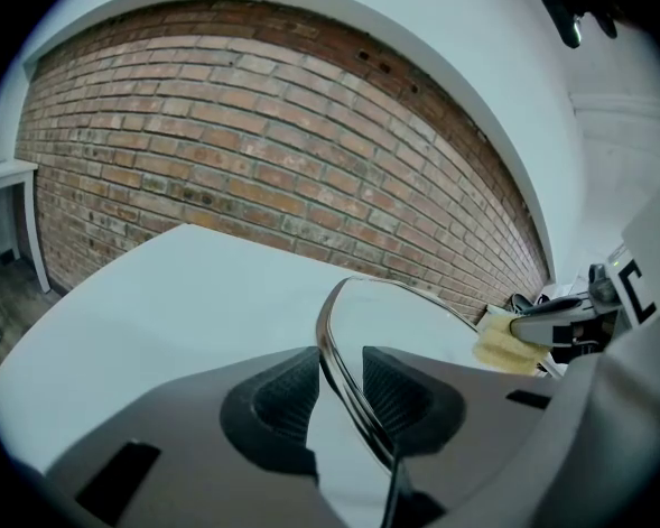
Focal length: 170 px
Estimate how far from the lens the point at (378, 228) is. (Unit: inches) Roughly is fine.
About 21 in.
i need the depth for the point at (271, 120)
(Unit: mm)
Looks like 360 mm.
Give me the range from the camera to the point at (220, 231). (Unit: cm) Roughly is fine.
Maybe 45 cm.
